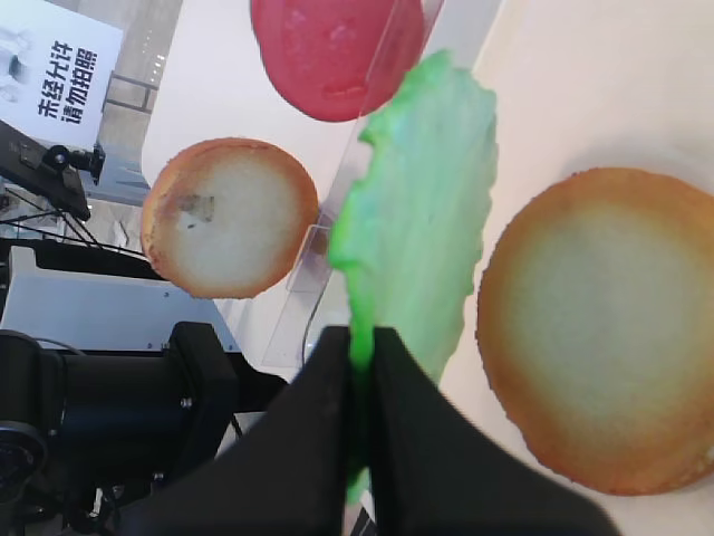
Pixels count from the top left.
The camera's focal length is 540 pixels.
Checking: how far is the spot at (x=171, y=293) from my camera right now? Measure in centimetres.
94.2 centimeters.
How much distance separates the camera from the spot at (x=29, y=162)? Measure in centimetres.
103.8 centimeters.
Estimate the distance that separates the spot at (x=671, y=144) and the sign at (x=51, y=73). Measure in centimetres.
279.8 centimeters.
